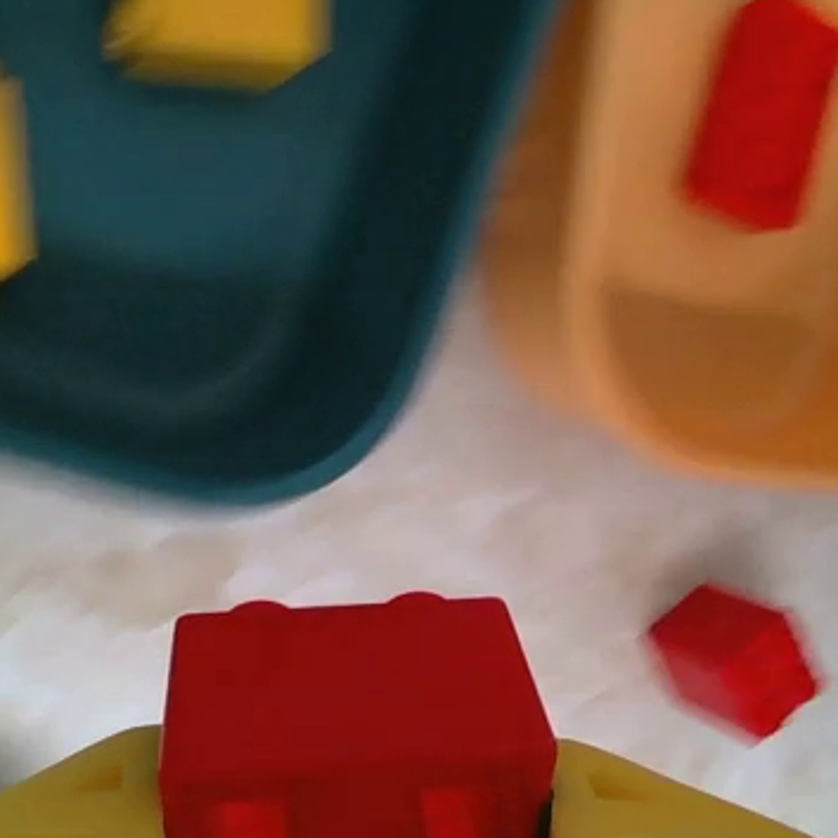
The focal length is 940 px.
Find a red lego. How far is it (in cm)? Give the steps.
Position in the image: (356, 784)
Edges: (162, 801), (548, 801)
Size in pixels = 548 − 162 = 386 px
Real size ≈ 3.0 cm
Distance from the camera = focal length × real size / size in pixels = 940 × 3.0 / 386 = 7.3 cm
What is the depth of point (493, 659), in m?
0.082
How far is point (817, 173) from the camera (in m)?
0.314
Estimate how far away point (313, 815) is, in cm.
7.2
